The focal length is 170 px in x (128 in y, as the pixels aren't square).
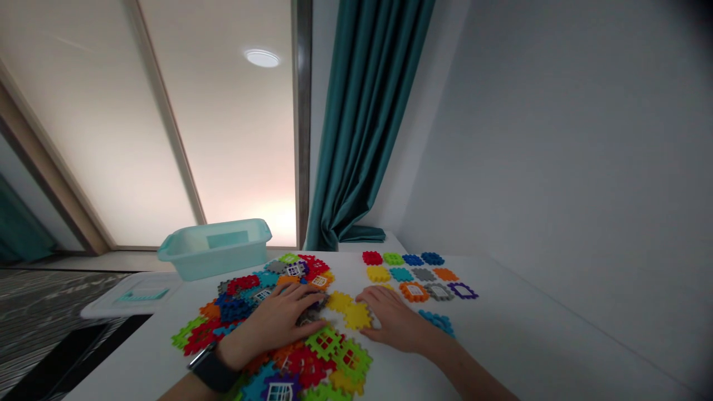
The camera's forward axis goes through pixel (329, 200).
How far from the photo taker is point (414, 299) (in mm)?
404

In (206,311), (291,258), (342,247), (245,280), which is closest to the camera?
(206,311)

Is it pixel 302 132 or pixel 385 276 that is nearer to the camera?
pixel 385 276

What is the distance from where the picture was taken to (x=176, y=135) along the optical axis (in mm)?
1003

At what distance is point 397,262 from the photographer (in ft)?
1.75

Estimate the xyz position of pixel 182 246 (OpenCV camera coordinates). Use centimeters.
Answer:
(-42.9, 18.0, 50.9)

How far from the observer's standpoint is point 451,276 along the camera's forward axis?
50.0cm

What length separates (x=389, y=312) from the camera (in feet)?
0.97

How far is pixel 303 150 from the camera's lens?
1001 mm

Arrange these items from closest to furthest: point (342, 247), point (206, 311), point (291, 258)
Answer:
point (206, 311) → point (291, 258) → point (342, 247)

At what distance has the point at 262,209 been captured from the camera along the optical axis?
4.386 feet

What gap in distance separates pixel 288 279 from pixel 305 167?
2.680 ft

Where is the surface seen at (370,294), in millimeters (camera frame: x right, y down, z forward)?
(81, 250, 345)

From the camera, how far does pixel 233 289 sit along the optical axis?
40.9 cm

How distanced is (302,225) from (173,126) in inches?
42.42

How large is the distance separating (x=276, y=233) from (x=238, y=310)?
1138 millimetres

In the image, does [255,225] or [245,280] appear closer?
[245,280]

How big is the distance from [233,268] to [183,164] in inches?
42.92

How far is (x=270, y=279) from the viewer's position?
44.2 centimetres

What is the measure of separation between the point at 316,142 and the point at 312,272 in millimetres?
873

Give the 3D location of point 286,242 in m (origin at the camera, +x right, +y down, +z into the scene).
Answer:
(-0.371, 0.494, 1.515)

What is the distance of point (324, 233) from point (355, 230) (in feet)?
0.70

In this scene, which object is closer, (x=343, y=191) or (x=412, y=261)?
(x=412, y=261)
